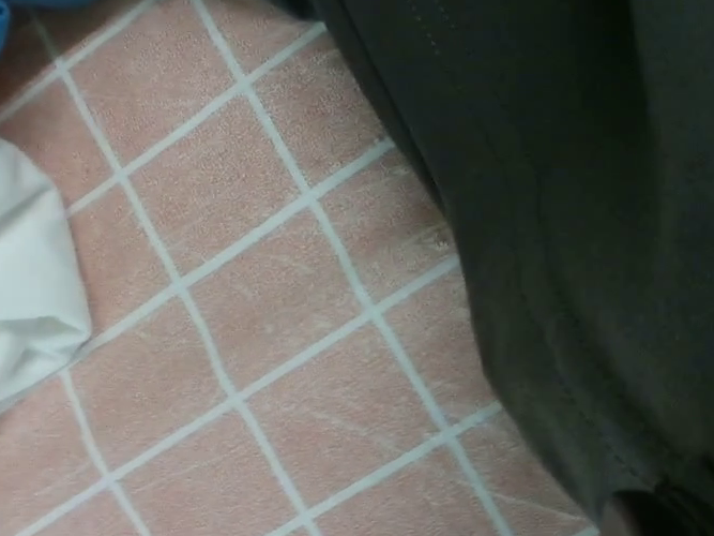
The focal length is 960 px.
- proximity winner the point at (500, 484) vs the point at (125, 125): point at (500, 484)
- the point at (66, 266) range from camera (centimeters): 28.7
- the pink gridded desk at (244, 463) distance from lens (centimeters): 28.0
